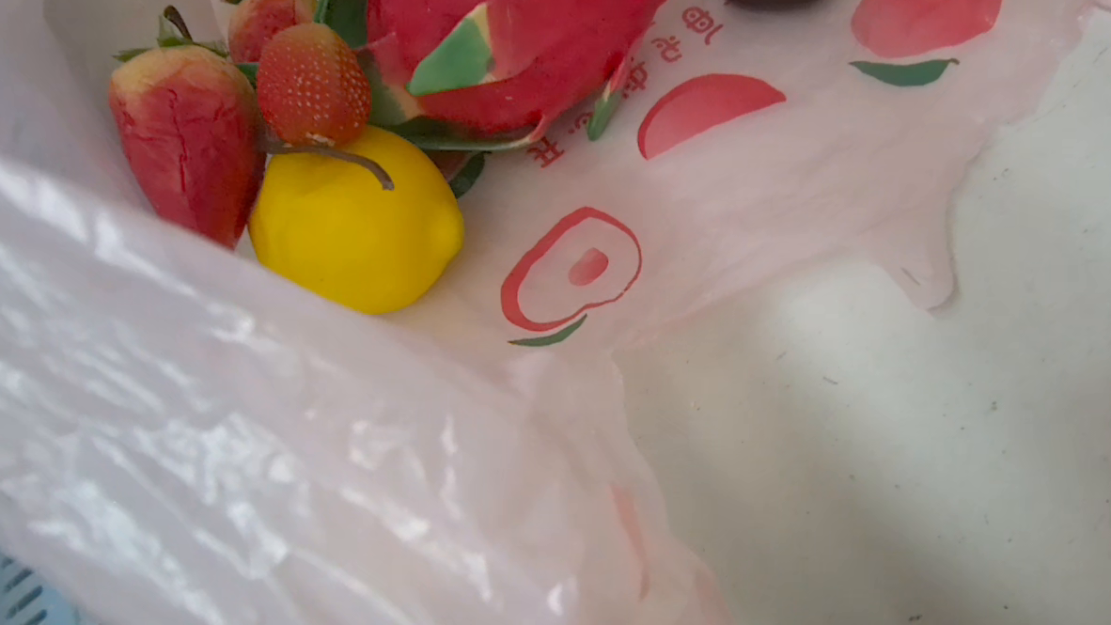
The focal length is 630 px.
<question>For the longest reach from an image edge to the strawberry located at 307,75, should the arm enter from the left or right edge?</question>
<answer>right</answer>
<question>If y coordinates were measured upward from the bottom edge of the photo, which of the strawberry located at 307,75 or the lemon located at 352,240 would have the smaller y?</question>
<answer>the lemon</answer>
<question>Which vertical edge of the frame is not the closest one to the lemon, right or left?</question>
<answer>right</answer>
